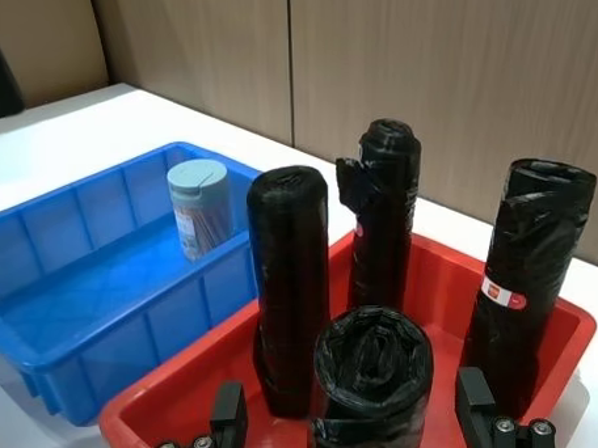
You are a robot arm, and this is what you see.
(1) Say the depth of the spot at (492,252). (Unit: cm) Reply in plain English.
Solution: The estimated depth of the spot at (492,252) from the camera is 28.9 cm.
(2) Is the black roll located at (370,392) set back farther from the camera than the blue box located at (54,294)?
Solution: No
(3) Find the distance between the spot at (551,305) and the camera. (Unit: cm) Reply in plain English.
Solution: The distance between the lens and the spot at (551,305) is 28.9 cm.
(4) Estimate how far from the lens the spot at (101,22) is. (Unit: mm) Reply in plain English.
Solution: The estimated depth of the spot at (101,22) from the camera is 819 mm.
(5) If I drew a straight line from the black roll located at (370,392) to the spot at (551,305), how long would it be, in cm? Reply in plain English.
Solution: Measured point to point, the black roll located at (370,392) and the spot at (551,305) are 18.1 cm apart.
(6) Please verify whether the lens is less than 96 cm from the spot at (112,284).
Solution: Yes
